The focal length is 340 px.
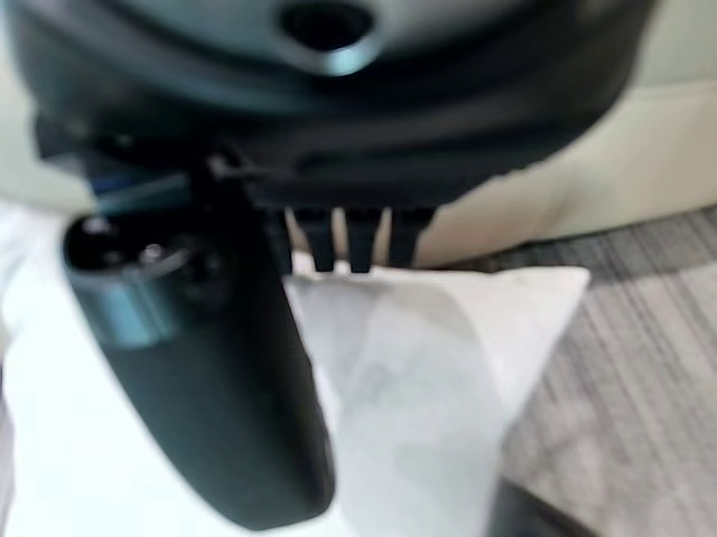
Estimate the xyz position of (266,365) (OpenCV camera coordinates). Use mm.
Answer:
(-20, 19, 75)

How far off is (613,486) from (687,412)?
85mm

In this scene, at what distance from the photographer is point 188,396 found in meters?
0.070

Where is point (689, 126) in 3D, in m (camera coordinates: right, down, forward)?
(0.229, -0.106, 0.230)

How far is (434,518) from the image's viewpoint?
172 mm

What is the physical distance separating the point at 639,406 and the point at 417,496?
23.0cm

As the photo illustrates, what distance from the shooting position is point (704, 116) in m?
0.224

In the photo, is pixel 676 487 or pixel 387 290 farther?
pixel 676 487

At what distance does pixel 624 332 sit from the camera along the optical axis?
0.305 meters

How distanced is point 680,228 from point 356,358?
356 mm

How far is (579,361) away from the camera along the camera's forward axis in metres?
0.305

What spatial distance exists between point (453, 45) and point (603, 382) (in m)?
0.343

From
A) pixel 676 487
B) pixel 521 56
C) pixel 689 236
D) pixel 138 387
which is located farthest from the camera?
pixel 689 236

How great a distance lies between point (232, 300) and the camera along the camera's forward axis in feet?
0.222

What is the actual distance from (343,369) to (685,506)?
28.3 centimetres

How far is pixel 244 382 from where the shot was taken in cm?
7.3

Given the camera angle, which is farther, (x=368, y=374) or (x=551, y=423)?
(x=551, y=423)

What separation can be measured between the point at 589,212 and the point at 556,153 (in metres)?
0.306

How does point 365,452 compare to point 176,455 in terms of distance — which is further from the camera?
point 365,452

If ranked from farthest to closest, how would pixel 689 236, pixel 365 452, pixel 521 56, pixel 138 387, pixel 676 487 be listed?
pixel 689 236
pixel 676 487
pixel 365 452
pixel 138 387
pixel 521 56

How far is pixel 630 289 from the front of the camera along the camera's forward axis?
12.51 inches

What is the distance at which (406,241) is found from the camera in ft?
0.418

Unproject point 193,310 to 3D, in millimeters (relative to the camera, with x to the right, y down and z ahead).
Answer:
(-31, 6, 63)
